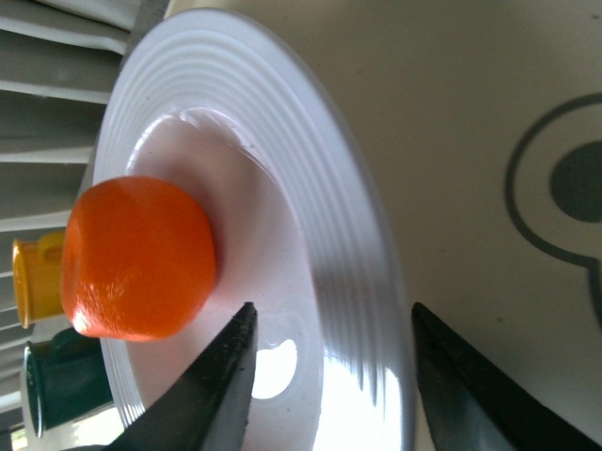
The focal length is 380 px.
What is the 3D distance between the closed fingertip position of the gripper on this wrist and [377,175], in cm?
4.3

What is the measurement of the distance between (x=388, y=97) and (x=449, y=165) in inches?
1.08

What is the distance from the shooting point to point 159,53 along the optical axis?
138 mm

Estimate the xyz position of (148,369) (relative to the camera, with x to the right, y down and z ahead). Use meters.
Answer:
(-0.083, 0.076, 0.202)

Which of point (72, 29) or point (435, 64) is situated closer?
point (435, 64)

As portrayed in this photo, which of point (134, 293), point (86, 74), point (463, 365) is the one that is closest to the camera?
point (463, 365)

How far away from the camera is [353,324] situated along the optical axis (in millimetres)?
87

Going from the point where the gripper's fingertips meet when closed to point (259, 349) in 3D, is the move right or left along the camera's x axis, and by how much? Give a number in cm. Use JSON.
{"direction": "left", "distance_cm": 2.5}

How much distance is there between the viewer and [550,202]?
78mm

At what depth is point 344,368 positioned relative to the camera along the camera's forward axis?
9.1 centimetres

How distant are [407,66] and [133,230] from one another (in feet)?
0.359

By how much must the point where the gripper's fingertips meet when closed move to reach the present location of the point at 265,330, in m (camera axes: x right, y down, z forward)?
(-0.022, 0.018, 0.051)

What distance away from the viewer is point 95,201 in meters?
0.145

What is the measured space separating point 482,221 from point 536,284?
0.059 ft

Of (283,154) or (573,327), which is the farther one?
(283,154)

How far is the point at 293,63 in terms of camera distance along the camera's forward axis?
0.289 ft

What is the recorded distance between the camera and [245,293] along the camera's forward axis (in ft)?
0.524

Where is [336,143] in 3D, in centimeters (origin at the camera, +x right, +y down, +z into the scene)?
(0.8, -1.9, 8.2)

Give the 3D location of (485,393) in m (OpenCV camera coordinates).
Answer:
(0.033, 0.030, 0.067)

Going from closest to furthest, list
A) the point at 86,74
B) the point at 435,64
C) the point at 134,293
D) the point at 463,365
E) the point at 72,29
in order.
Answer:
the point at 463,365
the point at 435,64
the point at 134,293
the point at 72,29
the point at 86,74

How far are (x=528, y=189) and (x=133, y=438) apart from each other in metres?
0.089

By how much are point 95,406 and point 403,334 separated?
31.0cm

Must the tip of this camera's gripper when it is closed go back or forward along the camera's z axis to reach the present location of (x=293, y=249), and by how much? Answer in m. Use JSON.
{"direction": "forward", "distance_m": 0.035}

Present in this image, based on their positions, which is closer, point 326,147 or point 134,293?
point 326,147

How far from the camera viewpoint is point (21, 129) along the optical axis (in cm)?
32.2

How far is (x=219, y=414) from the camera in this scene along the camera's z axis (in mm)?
67

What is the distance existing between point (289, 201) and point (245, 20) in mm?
50
